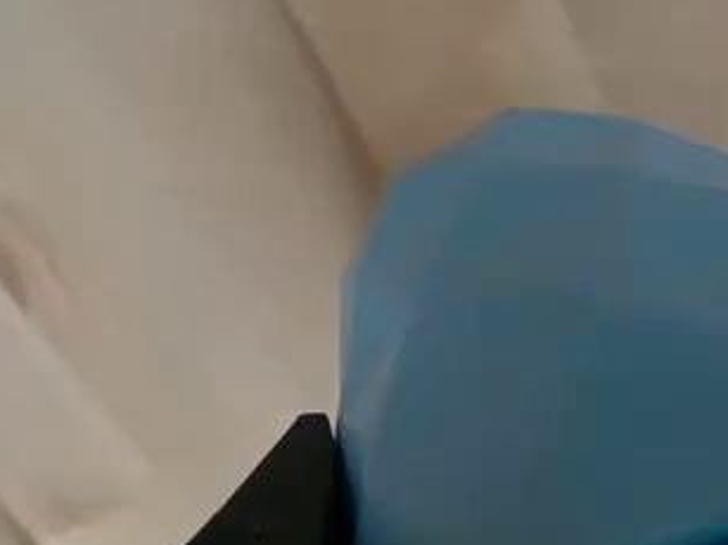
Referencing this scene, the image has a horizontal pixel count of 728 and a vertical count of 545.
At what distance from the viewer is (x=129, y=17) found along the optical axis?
158 mm

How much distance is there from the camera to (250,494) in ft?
0.252

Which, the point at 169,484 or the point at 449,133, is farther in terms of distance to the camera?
the point at 169,484

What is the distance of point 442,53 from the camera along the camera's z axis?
6.39 inches

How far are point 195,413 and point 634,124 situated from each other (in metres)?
0.124

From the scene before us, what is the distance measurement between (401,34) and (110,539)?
157mm

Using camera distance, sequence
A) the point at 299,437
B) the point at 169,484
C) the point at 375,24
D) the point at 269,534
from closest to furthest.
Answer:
the point at 269,534
the point at 299,437
the point at 375,24
the point at 169,484

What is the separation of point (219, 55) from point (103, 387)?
0.089 m

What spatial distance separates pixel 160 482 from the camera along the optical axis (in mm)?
203

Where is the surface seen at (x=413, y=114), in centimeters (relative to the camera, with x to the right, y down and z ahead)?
(1.0, -3.3, 16.7)

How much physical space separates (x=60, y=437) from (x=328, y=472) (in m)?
0.138

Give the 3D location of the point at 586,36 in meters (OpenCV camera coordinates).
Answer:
(0.044, -0.047, 0.162)

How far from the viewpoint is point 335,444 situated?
0.319 feet

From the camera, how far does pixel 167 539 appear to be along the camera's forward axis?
21.1cm

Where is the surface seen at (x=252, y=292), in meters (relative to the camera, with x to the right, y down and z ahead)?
(-0.027, 0.005, 0.182)

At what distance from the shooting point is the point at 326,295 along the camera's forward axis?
0.182 metres

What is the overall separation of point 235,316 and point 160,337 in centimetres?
2.0

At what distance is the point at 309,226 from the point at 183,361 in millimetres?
48

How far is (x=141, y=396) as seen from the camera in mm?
192

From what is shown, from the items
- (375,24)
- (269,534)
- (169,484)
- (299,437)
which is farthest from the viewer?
(169,484)

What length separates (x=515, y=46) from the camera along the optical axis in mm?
162

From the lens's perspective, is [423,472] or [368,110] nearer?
[423,472]
